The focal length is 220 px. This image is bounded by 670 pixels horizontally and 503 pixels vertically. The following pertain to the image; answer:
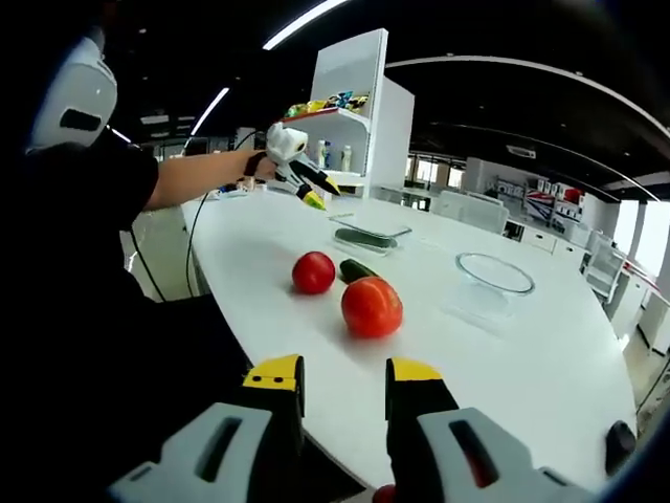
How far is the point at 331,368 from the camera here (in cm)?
21.8

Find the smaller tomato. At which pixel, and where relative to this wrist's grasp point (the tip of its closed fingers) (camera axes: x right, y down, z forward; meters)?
(313, 272), offset (-0.064, -0.023, 0.208)

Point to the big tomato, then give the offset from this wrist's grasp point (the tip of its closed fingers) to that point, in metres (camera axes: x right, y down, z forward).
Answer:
(372,306), offset (0.016, 0.005, 0.112)

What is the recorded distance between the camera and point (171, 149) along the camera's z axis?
184.55 inches

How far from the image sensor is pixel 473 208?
1.150 meters

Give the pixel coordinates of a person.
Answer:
(73, 210)

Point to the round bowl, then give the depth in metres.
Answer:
(494, 275), 0.409 metres

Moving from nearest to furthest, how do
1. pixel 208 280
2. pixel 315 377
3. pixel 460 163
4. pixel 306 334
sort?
1. pixel 315 377
2. pixel 306 334
3. pixel 208 280
4. pixel 460 163

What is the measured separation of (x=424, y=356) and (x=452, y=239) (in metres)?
0.621

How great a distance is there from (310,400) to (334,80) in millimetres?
1921

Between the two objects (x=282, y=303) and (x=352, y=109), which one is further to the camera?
(x=352, y=109)

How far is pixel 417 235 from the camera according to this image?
74.9cm

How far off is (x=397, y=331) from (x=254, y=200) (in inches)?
39.82

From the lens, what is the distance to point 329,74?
1.382m

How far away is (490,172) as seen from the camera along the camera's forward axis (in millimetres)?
4887

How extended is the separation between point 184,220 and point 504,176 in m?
6.630

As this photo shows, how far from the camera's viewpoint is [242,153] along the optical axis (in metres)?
0.414

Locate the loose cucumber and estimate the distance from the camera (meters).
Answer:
(356, 269), 0.386 meters

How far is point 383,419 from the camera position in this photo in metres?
0.161

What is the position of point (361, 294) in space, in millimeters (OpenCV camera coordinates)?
(16, 49, 247)

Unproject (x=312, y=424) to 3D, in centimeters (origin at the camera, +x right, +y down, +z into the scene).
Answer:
(-3.1, 15.2, 14.9)

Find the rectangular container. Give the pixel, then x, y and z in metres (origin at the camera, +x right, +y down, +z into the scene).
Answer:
[366,239], at (0.047, -0.032, 0.545)

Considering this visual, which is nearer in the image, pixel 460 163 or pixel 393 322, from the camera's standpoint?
pixel 393 322
